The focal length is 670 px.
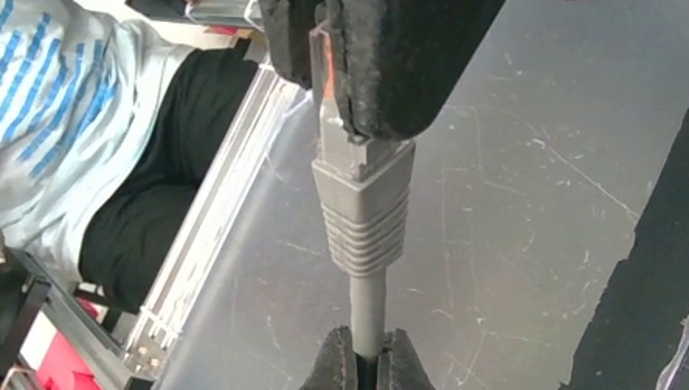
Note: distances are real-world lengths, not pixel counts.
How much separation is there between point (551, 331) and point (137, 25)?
0.85 m

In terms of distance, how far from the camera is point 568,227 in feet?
1.38

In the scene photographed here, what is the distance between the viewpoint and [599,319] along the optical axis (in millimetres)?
383

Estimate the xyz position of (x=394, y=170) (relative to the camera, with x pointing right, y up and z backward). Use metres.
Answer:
(0.007, 0.003, -0.095)

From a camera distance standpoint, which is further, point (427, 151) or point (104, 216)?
point (104, 216)

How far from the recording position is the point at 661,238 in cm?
37.7

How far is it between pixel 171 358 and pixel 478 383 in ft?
1.17

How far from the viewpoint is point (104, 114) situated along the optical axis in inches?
37.11

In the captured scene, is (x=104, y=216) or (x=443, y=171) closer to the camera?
(x=443, y=171)

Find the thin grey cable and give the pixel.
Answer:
(365,303)

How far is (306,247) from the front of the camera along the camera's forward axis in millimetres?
588

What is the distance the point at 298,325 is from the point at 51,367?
411 mm

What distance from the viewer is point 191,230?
73.0 centimetres

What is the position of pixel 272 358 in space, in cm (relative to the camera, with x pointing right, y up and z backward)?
(-6.1, -13.8, -56.3)

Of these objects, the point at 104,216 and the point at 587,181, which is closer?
the point at 587,181

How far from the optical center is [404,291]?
1.617ft

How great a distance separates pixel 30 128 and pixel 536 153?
0.71 metres

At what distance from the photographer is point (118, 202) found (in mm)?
922
